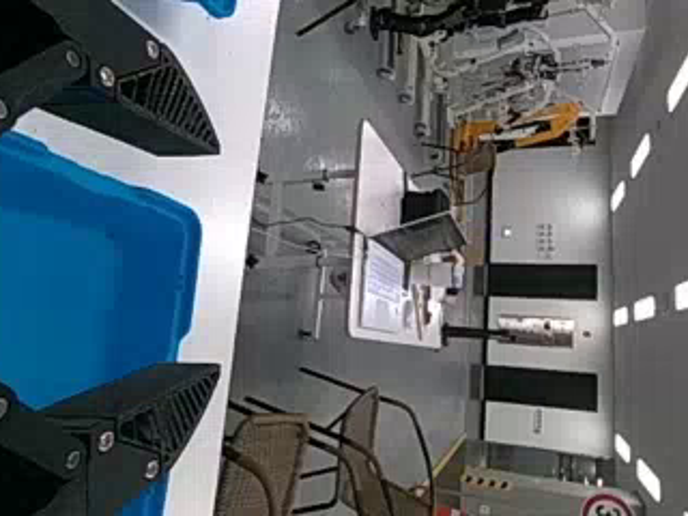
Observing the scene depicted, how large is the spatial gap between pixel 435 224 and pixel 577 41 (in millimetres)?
5631

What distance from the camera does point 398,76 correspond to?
3.962 m

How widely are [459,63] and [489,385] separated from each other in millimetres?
5645

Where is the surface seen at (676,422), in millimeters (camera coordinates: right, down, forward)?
(3709, 1843, 4916)

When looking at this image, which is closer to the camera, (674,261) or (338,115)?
(338,115)

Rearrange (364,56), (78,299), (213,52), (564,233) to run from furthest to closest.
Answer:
(564,233) → (364,56) → (213,52) → (78,299)

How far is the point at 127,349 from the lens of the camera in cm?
45.3

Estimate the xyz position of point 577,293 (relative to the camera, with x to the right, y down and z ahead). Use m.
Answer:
(3.951, 0.603, 7.615)

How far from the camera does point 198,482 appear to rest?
0.584 meters

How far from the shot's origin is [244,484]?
1311 mm

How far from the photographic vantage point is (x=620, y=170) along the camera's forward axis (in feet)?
24.252

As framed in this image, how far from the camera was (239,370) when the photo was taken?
1998 mm

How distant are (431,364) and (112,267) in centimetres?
515.1

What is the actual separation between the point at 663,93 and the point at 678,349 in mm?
3092

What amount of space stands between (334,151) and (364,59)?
0.884 m

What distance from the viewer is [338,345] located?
2904 mm

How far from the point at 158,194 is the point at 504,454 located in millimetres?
9030

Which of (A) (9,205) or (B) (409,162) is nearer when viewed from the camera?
(A) (9,205)

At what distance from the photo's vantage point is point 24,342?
15.48 inches

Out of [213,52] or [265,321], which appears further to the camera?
[265,321]

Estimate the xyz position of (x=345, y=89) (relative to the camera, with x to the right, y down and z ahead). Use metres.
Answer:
(0.011, -1.068, 2.951)

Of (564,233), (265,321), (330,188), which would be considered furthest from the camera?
(564,233)

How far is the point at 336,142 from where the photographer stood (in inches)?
112.10
